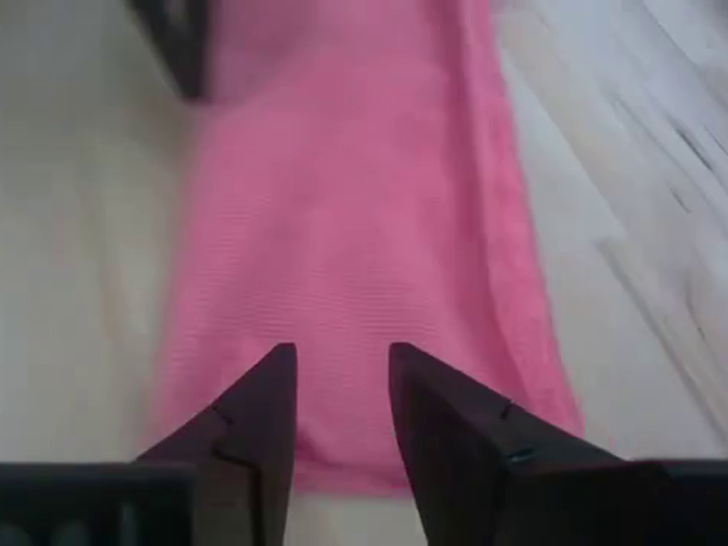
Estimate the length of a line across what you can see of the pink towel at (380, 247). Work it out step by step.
Real size: about 14.4 cm
Edge pixels: (182, 247), (533, 247)
Size in pixels = 533 - 182 = 351 px
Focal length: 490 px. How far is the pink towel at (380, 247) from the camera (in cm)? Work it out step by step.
Depth = focal length * real size / size in pixels = 490 * 14.4 / 351 = 20.1 cm
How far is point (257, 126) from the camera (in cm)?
20.4
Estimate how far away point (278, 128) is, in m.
0.21
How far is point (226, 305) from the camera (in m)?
0.17
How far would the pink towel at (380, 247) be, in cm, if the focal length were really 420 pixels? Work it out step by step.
Depth = focal length * real size / size in pixels = 420 * 14.4 / 351 = 17.2 cm
